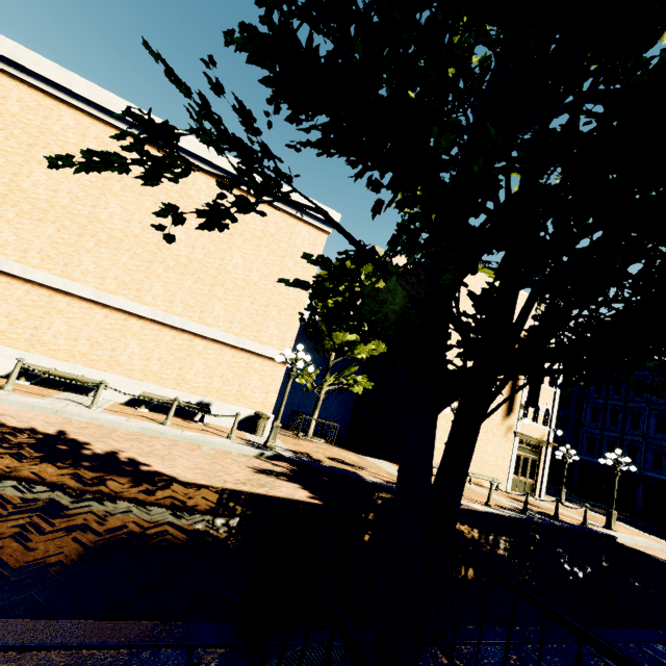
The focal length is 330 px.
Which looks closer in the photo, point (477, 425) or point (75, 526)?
point (477, 425)

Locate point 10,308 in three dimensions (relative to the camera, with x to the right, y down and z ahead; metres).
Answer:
(-10.44, -0.79, 10.79)

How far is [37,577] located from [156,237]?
12.0m

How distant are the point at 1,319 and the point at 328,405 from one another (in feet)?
52.7

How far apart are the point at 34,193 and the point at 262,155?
13469 mm

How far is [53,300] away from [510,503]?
19.6 metres

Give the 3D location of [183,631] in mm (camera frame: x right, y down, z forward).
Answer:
(-1201, 2397, 2678)

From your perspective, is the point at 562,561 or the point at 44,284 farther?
the point at 44,284

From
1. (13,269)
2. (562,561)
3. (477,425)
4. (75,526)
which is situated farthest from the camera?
(13,269)

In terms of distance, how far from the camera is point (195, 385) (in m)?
12.8

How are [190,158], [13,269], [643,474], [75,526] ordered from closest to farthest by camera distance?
[75,526]
[13,269]
[190,158]
[643,474]

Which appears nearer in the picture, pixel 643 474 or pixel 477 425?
pixel 477 425

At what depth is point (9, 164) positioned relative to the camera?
11.0 meters

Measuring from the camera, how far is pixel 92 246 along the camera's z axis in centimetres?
1180

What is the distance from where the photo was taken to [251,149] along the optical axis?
96.6 inches

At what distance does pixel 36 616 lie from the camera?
103 inches

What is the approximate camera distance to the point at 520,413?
65.3 ft

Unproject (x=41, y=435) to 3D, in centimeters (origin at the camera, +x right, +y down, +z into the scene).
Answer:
(-578, 203, 659)

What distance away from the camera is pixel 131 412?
34.9 ft

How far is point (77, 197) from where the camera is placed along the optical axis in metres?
11.7

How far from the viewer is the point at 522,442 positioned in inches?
798

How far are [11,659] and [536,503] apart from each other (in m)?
21.2

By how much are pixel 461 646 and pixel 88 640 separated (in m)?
3.51
